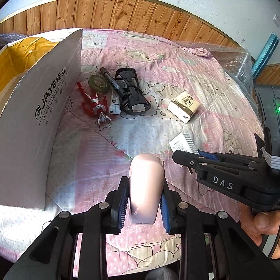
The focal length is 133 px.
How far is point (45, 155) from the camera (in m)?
0.145
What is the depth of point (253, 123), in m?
0.413
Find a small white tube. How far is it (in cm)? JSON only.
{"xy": [115, 106], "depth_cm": 22.1}
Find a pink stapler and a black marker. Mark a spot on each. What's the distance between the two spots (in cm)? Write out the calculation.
Pink stapler: pixel (146, 185), depth ≈ 8.7 cm
Black marker: pixel (112, 83), depth ≈ 24.5 cm
Difference in the image plane ≈ 16.9 cm
Depth difference = 24.5 - 8.7 = 15.8 cm
Total distance = √(difference in the image plane² + depth difference²) = √(16.9² + 15.8²) = 23.1 cm
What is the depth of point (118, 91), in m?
0.234
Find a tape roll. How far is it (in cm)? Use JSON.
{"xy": [99, 84], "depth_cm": 24.4}
